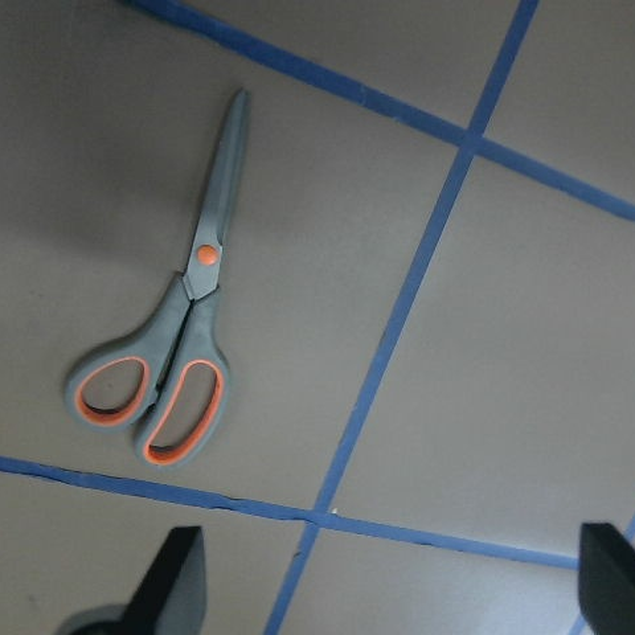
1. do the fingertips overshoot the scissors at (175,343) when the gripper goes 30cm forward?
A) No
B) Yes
B
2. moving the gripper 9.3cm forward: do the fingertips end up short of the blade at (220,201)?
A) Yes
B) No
A
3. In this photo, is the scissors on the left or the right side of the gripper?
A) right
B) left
B
